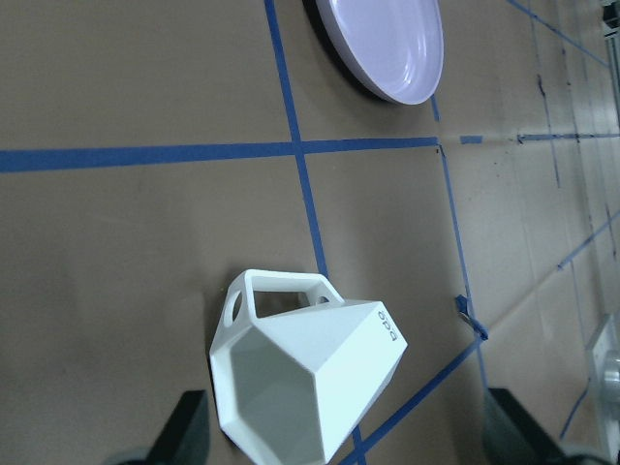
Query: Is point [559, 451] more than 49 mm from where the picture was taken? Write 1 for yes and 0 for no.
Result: 1
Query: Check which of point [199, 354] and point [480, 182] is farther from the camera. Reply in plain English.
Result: That would be point [480, 182].
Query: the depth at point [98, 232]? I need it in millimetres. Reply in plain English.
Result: 216 mm or so.
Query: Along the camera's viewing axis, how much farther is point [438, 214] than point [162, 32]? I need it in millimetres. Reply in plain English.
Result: It's 232 mm deeper.
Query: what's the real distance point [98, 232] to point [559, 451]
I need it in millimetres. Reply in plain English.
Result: Looks like 203 mm.
